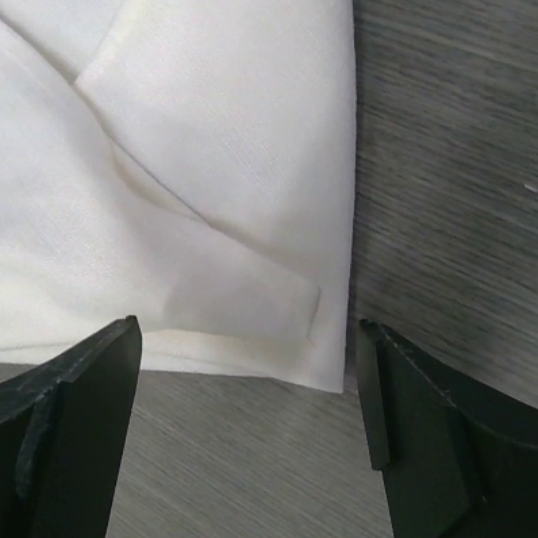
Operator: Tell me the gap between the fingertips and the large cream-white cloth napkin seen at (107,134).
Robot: Approximately 0.114 m.
